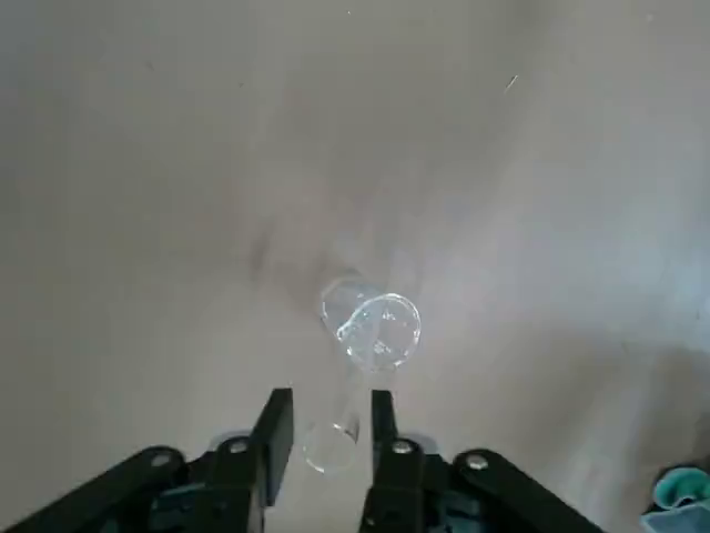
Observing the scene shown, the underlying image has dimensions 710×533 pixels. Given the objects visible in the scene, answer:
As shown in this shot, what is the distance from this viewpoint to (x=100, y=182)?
229 mm

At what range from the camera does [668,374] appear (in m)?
0.470

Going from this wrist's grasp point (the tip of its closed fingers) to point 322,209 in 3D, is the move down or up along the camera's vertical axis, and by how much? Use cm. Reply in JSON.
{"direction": "up", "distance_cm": 9.2}

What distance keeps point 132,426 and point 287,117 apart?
0.702ft

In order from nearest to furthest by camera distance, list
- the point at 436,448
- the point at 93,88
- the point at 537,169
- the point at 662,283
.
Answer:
1. the point at 93,88
2. the point at 537,169
3. the point at 436,448
4. the point at 662,283

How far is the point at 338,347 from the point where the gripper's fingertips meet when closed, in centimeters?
15.2

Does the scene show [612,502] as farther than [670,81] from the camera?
Yes

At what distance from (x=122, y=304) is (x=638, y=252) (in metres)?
0.434

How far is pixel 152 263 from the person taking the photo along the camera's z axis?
24.9 cm

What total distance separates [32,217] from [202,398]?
14.2cm

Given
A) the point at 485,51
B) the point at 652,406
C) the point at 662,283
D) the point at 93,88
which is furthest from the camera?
the point at 652,406

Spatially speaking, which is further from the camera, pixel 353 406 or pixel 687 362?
pixel 687 362

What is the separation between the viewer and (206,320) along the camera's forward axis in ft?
0.882

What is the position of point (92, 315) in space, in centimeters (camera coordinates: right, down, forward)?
(-15.1, 2.5, 24.3)

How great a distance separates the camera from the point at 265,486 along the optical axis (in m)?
0.113

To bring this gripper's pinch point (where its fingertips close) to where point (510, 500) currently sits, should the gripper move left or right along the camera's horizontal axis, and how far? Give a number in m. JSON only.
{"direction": "right", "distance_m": 0.040}

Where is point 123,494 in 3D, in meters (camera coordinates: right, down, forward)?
(-0.049, 0.047, 0.090)

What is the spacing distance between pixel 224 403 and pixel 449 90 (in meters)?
0.260

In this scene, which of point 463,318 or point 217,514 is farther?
point 463,318

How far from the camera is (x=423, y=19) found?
0.274m

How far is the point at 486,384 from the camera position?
0.371 m

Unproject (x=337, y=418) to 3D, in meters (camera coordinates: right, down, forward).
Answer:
(-0.014, 0.109, 0.323)

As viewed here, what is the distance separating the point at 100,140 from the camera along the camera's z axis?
22.5 cm

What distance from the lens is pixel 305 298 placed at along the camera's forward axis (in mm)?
290

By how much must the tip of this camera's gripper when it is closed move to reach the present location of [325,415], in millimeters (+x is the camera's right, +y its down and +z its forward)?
(-15, 55, 162)

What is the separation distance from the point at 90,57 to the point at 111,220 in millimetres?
82

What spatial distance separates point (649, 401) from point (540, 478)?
15.6 cm
